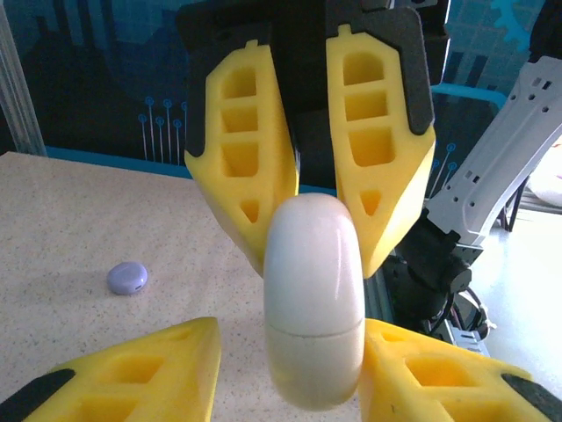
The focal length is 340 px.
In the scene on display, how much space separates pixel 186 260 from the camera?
0.512 metres

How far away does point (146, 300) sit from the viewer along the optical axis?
446 millimetres

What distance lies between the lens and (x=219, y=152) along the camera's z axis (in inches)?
3.64

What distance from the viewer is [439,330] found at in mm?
456

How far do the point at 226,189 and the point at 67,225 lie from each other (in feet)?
1.842

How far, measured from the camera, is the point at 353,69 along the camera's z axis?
9.6 centimetres

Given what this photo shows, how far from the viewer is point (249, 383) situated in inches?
14.68

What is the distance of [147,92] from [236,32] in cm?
64.3

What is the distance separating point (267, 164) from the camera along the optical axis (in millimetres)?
89

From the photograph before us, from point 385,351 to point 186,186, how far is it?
2.113 ft

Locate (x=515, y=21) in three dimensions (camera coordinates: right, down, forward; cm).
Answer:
(38.3, -30.9, 55.4)

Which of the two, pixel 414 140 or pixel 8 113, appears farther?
pixel 8 113

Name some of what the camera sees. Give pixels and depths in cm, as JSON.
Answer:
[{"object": "case", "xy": [314, 308], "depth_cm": 6.8}, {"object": "small lilac puck", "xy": [127, 278], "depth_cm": 44.7}]

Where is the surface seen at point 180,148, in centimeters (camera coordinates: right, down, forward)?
(-21.6, -13.4, 73.2)

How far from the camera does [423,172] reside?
0.085 meters

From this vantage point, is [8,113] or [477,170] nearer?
[477,170]

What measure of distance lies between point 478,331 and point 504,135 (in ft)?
0.909

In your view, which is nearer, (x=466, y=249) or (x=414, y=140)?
(x=414, y=140)
